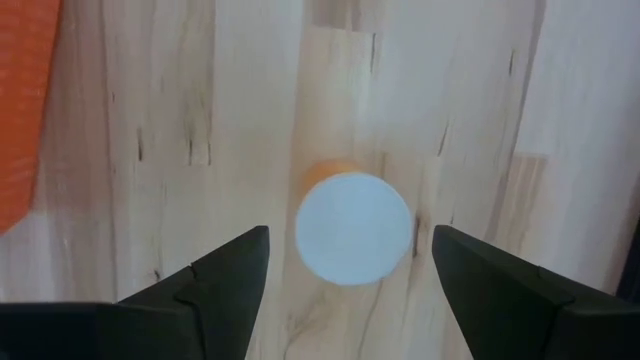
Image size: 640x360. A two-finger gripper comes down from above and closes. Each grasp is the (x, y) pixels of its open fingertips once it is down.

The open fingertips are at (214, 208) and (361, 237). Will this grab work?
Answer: No

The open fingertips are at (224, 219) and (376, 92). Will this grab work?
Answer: No

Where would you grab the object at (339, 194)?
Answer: [[278, 241], [407, 175]]

